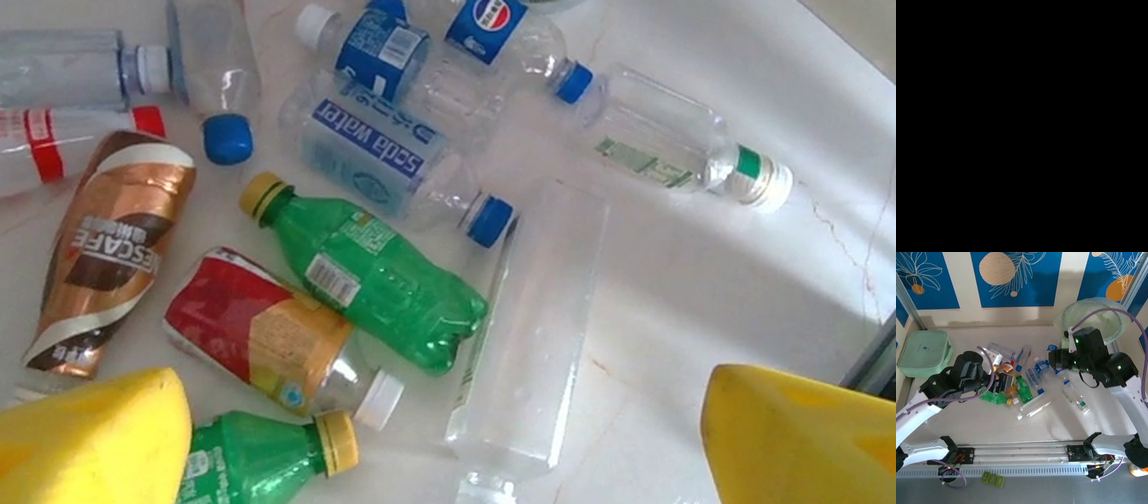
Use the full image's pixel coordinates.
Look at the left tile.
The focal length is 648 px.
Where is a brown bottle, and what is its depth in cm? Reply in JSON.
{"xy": [107, 261], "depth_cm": 34.1}
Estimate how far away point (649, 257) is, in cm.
46.5
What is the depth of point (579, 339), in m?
0.376
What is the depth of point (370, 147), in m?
0.401
